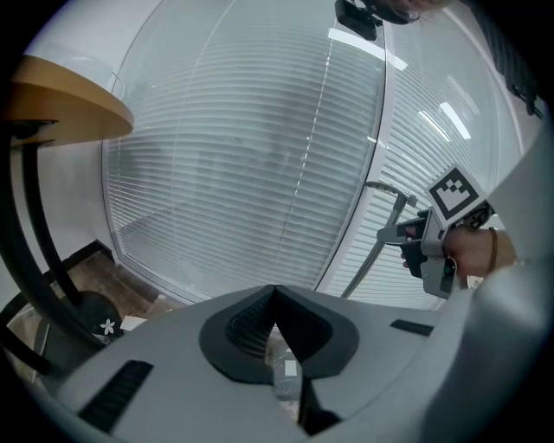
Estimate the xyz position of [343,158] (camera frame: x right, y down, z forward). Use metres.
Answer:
(0.166, -0.154, 0.287)

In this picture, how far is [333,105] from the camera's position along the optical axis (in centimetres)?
24.4

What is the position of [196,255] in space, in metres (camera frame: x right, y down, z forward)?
(-0.294, 0.129, 0.426)

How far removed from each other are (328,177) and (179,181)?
42.9 cm

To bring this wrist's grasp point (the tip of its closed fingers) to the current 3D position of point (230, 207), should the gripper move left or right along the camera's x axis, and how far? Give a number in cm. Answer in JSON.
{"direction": "left", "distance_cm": 13.6}

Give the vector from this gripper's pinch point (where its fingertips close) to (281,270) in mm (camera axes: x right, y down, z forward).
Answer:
(9, 110, 299)

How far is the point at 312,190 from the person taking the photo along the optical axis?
320 mm

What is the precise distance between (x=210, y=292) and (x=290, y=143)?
24.57 inches

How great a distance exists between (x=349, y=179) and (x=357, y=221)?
0.115 m

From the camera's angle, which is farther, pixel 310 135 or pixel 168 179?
pixel 168 179

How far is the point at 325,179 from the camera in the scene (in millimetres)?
308

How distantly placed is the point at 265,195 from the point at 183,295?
664mm

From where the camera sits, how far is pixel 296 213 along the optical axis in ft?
1.123

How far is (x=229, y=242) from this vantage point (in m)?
0.391

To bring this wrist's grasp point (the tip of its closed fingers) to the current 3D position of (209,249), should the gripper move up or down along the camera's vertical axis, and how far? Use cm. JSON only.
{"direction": "down", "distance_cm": 4.6}

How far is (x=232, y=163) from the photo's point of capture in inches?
12.31

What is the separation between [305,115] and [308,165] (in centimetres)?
12.5

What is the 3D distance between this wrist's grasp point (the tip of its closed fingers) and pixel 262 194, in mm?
259

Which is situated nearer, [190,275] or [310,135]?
[310,135]

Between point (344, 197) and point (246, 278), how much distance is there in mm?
408

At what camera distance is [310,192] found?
1.057 ft

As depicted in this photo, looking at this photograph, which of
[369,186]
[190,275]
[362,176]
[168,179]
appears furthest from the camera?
[190,275]

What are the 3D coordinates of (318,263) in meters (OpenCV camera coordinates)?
(0.133, 0.136, 0.389)

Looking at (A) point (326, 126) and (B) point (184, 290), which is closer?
(A) point (326, 126)

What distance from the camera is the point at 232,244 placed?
393 mm

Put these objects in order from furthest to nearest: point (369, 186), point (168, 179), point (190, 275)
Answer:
point (190, 275), point (168, 179), point (369, 186)

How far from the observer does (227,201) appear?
34.8 cm
